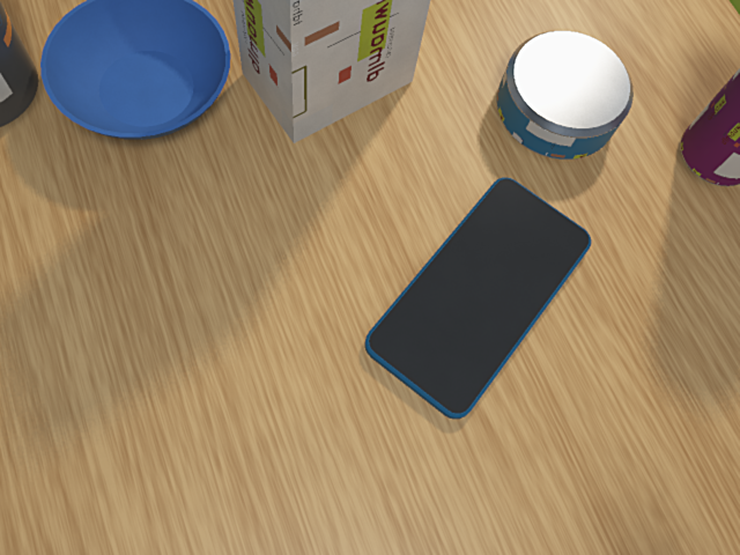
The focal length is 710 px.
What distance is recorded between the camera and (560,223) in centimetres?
44.9

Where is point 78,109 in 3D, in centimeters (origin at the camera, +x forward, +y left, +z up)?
(44.0, 18.2, 10.5)

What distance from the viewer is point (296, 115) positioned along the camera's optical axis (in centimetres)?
43.7

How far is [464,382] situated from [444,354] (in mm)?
19

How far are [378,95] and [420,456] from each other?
0.785 feet

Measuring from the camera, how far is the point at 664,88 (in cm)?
50.8

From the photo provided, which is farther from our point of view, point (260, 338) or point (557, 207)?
point (557, 207)

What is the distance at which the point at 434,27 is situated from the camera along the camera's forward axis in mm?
511

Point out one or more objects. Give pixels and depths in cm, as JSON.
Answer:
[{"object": "can", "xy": [563, 95], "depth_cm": 45.5}, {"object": "bowl", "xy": [135, 66], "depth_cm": 47.2}, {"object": "phone", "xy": [478, 297], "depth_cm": 42.5}]

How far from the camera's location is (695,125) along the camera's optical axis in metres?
0.47

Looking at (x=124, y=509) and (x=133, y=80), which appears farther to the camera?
(x=133, y=80)

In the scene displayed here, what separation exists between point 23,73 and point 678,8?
46.7 cm

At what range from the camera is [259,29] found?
406mm

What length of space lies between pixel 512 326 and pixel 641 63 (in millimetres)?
237

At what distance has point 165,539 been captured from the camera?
14.48 inches

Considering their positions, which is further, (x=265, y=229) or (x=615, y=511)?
(x=265, y=229)

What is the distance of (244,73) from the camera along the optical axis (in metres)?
0.48

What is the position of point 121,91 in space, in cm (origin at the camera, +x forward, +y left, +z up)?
(46.4, 16.3, 12.2)
